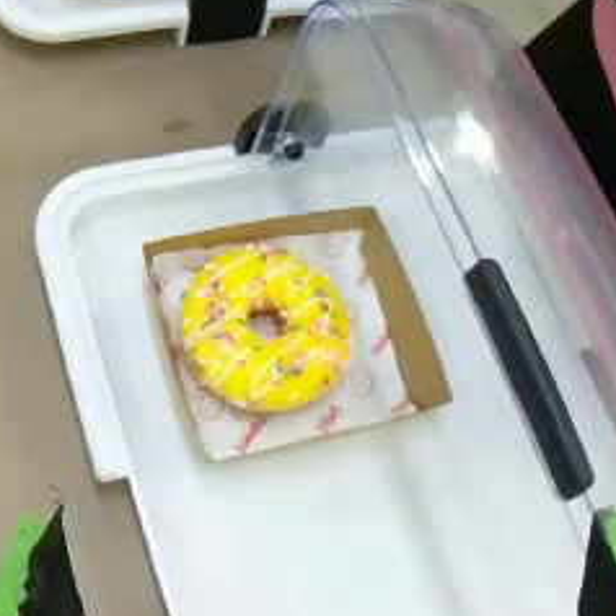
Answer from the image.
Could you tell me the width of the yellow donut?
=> 9.0 cm
